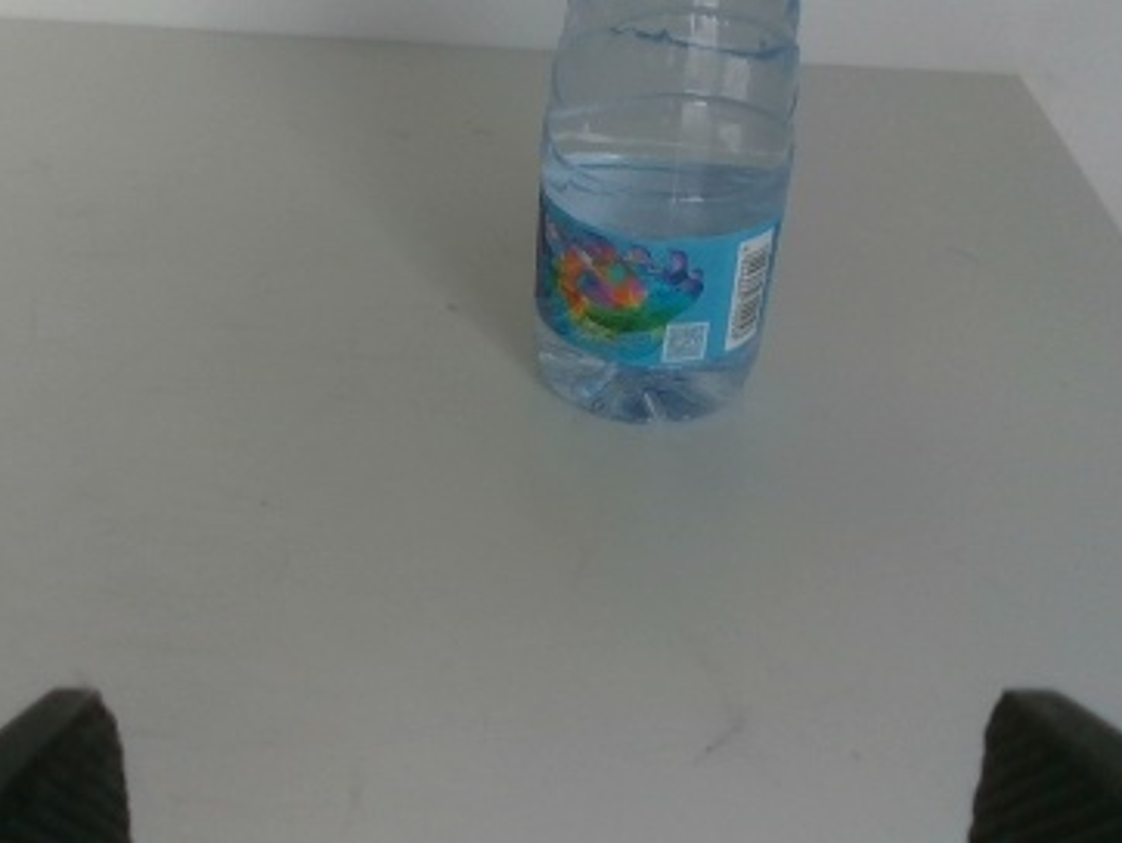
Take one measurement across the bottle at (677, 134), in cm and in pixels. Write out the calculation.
Actual size ≈ 6.3 cm
Endpoints: (543, 125), (791, 143)
Size in the image = √((791 − 543)² + (143 − 125)²) = 249 px
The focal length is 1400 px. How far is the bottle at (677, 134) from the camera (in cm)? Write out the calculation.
Depth = focal length × actual size / size in the image = 1400 × 6.3 / 249 = 35.4 cm
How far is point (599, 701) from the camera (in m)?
0.31
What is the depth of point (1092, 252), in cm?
48.3
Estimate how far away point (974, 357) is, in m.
0.43
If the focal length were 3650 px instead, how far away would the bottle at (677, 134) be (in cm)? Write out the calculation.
Depth = focal length × actual size / size in the image = 3650 × 6.3 / 249 = 92.3 cm
